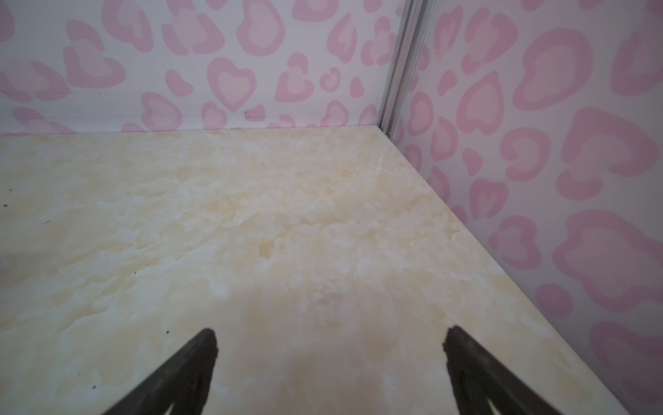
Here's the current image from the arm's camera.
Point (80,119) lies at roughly 34.9 cm from the camera.
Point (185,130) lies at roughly 36.5 cm from the camera.
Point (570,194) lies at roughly 24.0 cm from the camera.
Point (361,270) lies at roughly 22.9 cm from the camera.
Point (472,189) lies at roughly 34.5 cm from the camera.
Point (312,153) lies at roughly 36.5 cm from the camera.
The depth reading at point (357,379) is 16.6 cm.
